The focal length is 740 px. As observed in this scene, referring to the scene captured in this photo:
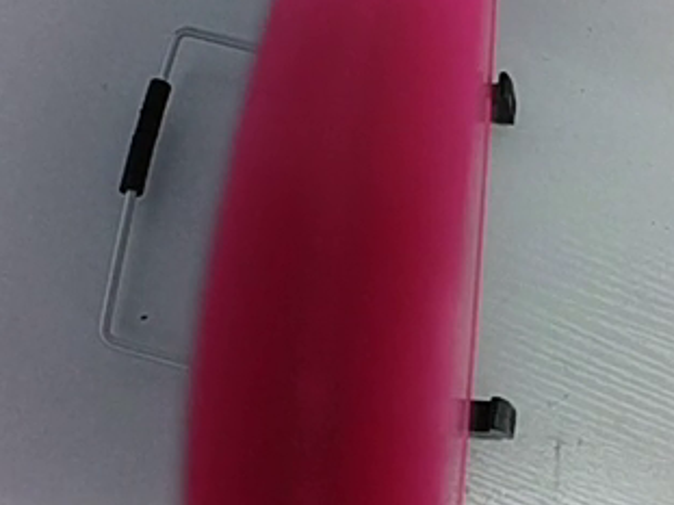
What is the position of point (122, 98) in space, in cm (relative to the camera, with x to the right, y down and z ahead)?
(-10.4, -7.1, 33.9)

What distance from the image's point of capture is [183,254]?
315mm

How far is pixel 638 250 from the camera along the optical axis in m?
0.344

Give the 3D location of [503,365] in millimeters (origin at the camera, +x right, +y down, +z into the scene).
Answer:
(72, 50, 313)

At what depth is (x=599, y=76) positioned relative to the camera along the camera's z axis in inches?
14.99

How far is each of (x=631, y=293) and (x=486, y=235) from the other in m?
0.077

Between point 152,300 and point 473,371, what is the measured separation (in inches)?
5.47

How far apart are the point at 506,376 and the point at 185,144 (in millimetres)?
178

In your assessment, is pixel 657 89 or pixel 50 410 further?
pixel 657 89

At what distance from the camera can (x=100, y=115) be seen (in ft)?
1.096

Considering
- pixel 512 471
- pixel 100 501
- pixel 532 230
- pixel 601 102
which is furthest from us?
pixel 601 102

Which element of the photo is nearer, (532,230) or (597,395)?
(597,395)

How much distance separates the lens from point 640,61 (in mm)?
390

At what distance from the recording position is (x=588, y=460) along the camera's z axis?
0.989 ft

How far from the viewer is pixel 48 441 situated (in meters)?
0.279

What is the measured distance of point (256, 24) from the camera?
363 mm

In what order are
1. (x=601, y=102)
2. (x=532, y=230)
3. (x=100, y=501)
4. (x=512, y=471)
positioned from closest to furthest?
(x=100, y=501) → (x=512, y=471) → (x=532, y=230) → (x=601, y=102)

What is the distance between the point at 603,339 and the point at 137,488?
0.700 feet

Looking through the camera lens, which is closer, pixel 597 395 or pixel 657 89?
pixel 597 395

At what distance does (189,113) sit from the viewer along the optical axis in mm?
340

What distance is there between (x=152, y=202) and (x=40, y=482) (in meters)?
0.130

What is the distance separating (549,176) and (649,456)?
14.4 centimetres

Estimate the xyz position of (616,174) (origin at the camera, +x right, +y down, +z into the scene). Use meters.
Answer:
(0.143, -0.039, 0.358)
